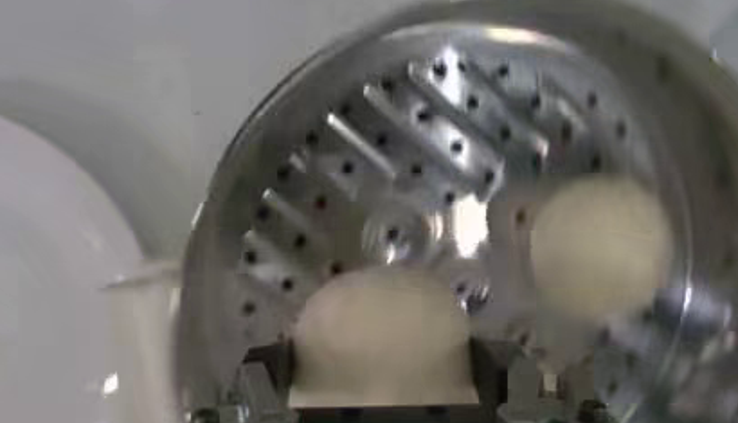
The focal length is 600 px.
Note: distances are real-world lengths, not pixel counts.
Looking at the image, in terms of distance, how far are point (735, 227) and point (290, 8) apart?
0.319 m

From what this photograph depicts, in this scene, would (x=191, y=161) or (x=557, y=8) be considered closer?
(x=557, y=8)

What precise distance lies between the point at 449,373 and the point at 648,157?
186 millimetres

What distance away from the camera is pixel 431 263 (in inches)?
12.93

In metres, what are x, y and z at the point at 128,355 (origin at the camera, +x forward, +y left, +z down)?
(0.265, 0.108, 0.065)

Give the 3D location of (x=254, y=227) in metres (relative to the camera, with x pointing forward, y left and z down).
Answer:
(0.312, 0.060, 0.009)

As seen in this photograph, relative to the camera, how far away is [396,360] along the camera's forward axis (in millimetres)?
226

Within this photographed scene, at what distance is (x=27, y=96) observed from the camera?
417 millimetres

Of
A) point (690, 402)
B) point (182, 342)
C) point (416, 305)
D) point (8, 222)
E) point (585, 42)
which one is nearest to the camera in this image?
point (416, 305)

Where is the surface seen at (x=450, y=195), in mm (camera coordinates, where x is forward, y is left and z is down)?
(324, -44, -9)

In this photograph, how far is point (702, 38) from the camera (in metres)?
0.491

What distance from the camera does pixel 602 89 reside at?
1.044 feet

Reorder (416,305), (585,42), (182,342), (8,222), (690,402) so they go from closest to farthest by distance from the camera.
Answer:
(416,305) < (182,342) < (585,42) < (690,402) < (8,222)

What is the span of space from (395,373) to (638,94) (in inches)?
7.81

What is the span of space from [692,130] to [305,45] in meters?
0.267

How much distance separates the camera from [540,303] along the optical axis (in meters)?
0.341

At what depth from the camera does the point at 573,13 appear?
0.257 meters

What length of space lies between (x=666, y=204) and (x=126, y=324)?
0.290m

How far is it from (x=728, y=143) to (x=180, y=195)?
355mm

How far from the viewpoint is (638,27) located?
10.14 inches

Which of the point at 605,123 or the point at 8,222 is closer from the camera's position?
the point at 605,123

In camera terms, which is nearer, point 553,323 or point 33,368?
point 553,323

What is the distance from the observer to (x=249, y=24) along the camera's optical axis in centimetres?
43.2
